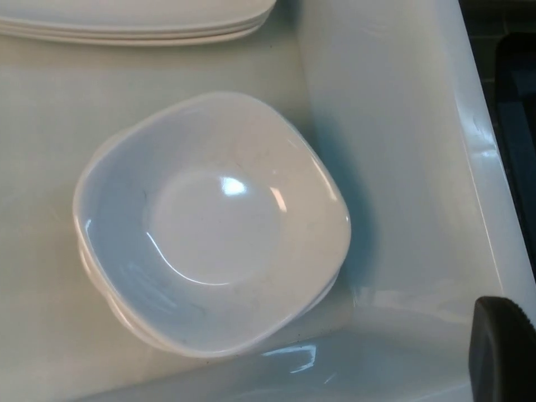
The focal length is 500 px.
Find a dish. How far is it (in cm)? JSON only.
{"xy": [211, 173], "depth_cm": 28.8}
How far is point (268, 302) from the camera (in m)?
0.272
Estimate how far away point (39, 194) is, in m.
0.299
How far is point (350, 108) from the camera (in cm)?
31.8
